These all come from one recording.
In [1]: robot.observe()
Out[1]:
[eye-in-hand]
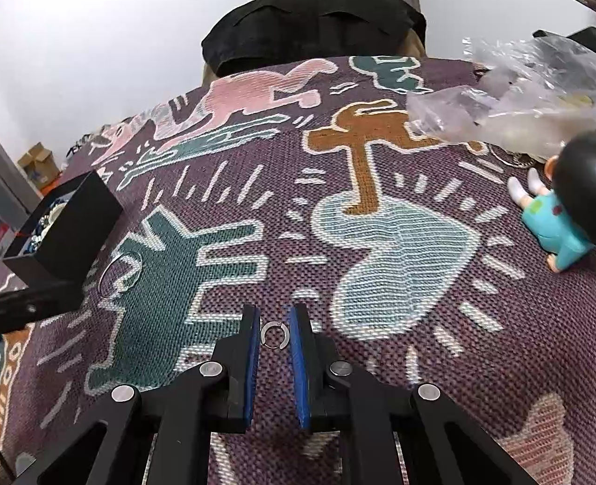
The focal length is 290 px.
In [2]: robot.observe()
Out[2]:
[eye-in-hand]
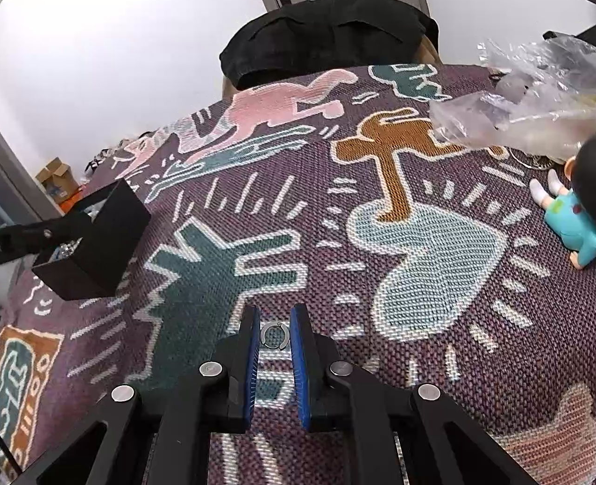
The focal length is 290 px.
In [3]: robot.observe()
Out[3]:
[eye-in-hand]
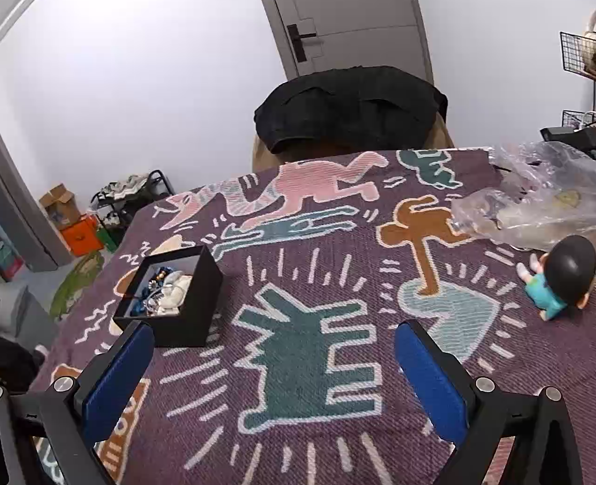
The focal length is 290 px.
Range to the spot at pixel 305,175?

Approximately 52.1 cm

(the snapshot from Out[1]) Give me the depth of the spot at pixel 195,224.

Approximately 22.8 cm

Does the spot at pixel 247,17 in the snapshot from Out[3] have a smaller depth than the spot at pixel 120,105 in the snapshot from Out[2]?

Yes

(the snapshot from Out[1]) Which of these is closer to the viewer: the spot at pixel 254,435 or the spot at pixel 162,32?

The spot at pixel 254,435

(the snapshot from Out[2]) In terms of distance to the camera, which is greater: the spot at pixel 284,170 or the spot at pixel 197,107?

The spot at pixel 197,107

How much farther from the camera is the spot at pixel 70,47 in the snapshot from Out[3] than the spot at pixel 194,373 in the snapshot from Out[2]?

110.4 cm

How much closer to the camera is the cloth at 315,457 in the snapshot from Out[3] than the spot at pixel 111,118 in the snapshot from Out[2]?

142.3 cm

